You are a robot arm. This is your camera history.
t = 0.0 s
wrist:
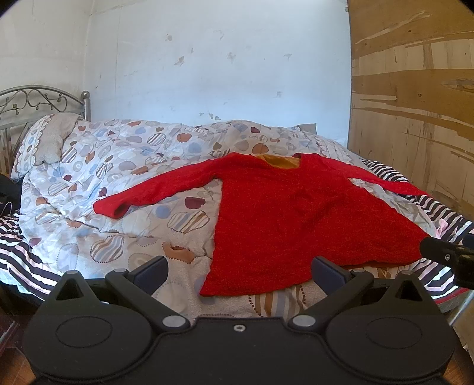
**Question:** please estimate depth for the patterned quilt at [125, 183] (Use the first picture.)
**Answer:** 57.4 cm

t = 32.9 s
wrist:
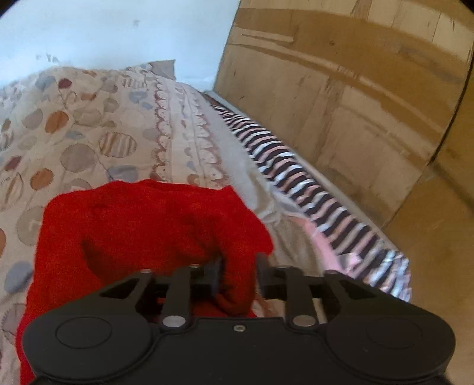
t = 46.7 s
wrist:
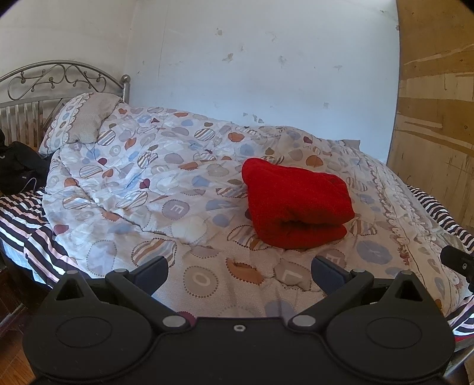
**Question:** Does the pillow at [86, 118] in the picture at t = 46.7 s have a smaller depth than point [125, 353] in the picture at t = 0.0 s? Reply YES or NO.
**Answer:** NO

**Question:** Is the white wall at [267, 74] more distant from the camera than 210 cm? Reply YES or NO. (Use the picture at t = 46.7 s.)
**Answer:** NO

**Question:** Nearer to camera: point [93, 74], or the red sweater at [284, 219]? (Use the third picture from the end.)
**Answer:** The red sweater at [284, 219]

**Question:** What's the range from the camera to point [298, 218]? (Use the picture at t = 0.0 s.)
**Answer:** 38.1 cm

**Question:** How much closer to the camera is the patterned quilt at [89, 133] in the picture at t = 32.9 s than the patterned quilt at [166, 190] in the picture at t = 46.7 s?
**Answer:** 17.0 cm

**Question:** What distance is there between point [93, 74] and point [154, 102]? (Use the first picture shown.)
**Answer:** 74.5 cm

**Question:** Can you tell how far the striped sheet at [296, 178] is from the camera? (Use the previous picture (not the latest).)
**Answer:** 53.5 cm

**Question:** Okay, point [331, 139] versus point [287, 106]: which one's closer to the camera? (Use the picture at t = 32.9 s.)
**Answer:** Point [331, 139]

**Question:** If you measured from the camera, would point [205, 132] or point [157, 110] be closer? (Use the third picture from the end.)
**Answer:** Point [205, 132]

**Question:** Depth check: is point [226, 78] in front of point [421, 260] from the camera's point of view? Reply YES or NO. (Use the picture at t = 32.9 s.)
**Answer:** NO

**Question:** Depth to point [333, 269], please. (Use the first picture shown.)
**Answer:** 11.0 cm

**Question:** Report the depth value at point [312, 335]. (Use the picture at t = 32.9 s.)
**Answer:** 5.3 cm

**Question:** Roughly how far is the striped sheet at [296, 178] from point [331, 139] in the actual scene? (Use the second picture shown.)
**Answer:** 31.1 cm

